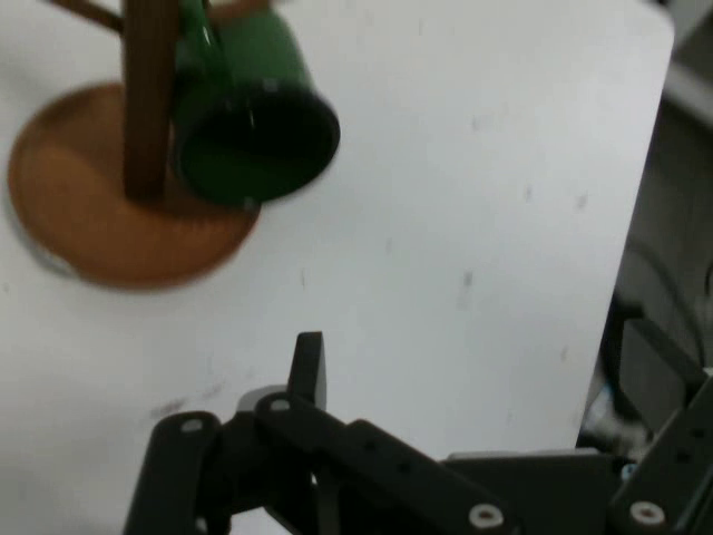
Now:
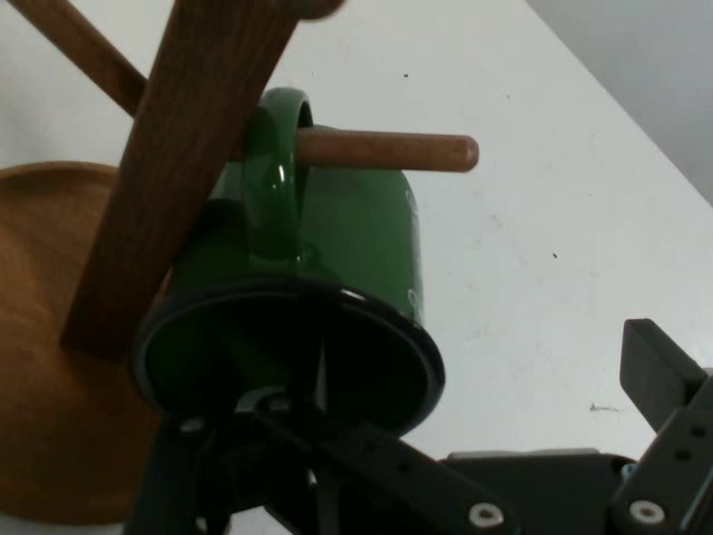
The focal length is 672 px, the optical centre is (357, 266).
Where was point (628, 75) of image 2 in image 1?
out of view
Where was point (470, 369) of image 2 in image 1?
[381, 135]
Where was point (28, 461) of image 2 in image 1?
[141, 260]
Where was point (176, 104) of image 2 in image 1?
[147, 25]
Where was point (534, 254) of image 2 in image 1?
[405, 44]
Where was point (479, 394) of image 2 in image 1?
[391, 148]
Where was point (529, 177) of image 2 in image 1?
out of view
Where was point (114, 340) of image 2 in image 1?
[156, 182]
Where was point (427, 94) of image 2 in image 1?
out of view
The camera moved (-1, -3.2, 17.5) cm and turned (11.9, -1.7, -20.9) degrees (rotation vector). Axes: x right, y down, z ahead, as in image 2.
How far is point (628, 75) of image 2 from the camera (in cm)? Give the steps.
Same point in image 1: out of view, so can't triangulate
Depth by eye ≈ 86.3 cm
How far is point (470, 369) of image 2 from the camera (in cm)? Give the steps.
Same point in image 1: (381, 135)
Lens distortion: small
Without the rotation = (381, 135) rotated by (-11.9, 1.7, 20.9) degrees = (420, 293)
Disparity in y = 293 - 369 = -76 px
Pixels from centre = 293 - 266 = 27 px
Depth = (focal length · move down - pixels from centre · move ahead) / disparity = (672 · (-3.2) - 27 · 17.5) / (-76) = (-2150.4 - 472.5) / (-76) = -2622.9 / (-76) = 34.5 cm
